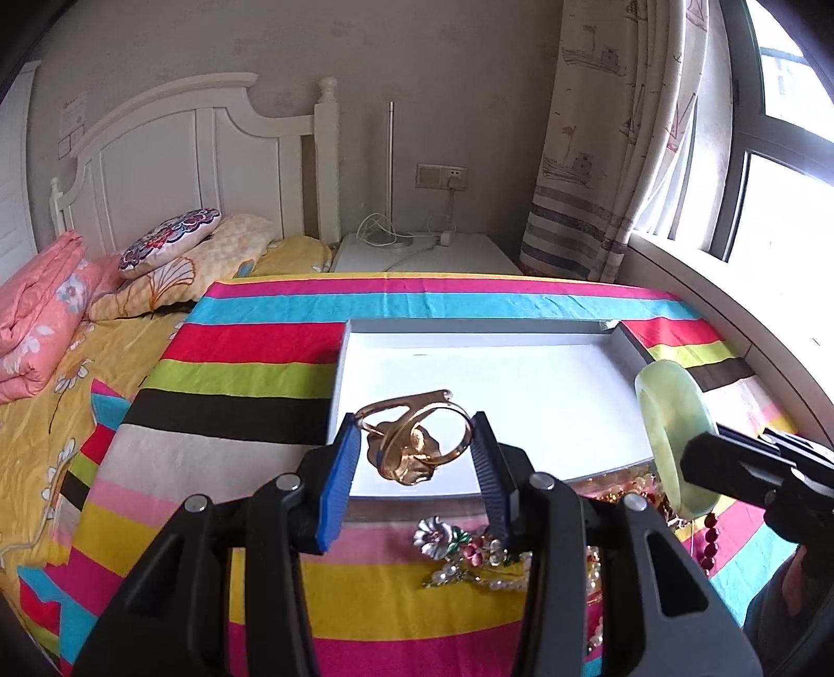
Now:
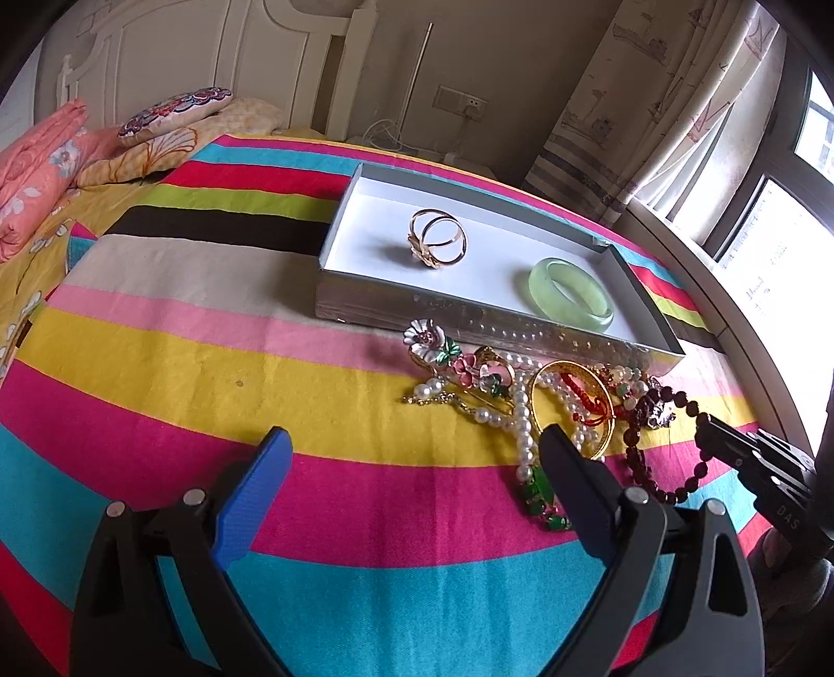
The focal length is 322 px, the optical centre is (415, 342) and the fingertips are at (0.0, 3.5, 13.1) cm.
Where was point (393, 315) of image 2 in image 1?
[406, 510]
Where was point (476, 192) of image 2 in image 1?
[470, 319]
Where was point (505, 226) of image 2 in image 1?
[509, 343]
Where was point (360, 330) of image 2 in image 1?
[377, 525]
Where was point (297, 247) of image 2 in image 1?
[305, 435]
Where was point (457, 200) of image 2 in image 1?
[454, 333]
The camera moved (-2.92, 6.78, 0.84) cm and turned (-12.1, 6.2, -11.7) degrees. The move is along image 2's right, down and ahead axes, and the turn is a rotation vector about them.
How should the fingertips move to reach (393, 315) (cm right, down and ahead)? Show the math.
Match in image 1: (406, 510)
Lens distortion: too large to triangulate
Depth ≈ 16.3 cm
Right of the camera = (x - centre x) * depth / focal length = (393 - 415) * 16.3 / 322 = -1.1 cm
Down from the camera = (y - centre y) * depth / focal length = (315 - 342) * 16.3 / 322 = -1.4 cm
From the fingertips = (right, down, depth) - fingertips = (-1.1, -1.4, 16.3) - (0.0, 3.5, 13.1) = (-1.1, -4.9, 3.2) cm
Would the fingertips close on that exact spot? no
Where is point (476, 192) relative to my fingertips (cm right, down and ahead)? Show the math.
Match in image 1: (470, 319)
Lens distortion: too large to triangulate
Depth ≈ 27.8 cm
Right of the camera ≈ 5.7 cm
Down from the camera ≈ -14.3 cm
From the fingertips = (right, down, depth) - fingertips = (5.7, -14.3, 27.8) - (0.0, 3.5, 13.1) = (5.7, -17.8, 14.7) cm
Would the fingertips close on that exact spot? no
